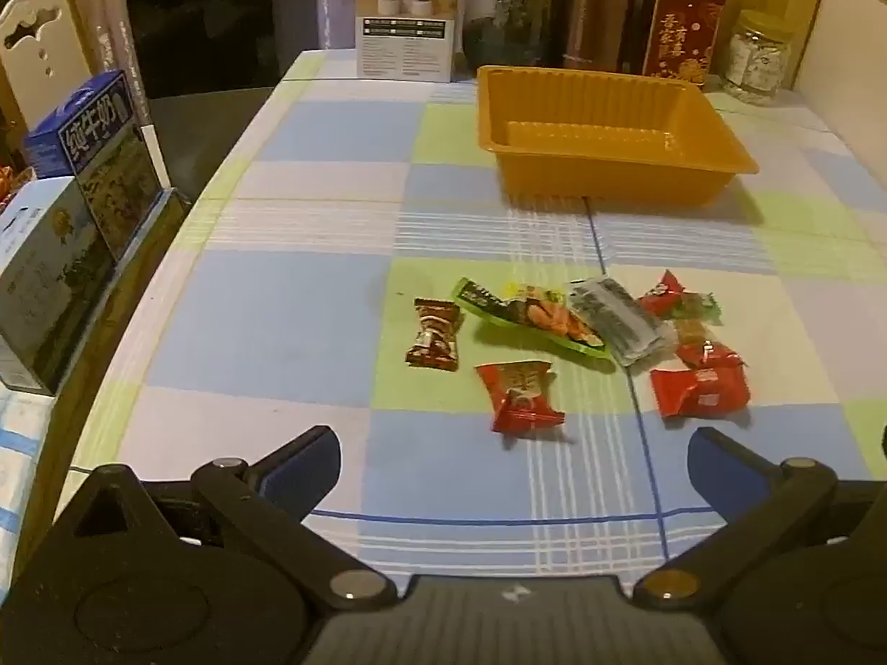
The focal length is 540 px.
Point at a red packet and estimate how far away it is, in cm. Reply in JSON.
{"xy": [515, 386], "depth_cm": 31.4}
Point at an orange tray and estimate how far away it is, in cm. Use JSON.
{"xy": [566, 134], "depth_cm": 60.8}
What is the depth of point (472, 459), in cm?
31.2
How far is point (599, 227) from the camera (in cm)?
49.0
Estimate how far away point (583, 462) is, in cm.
31.9
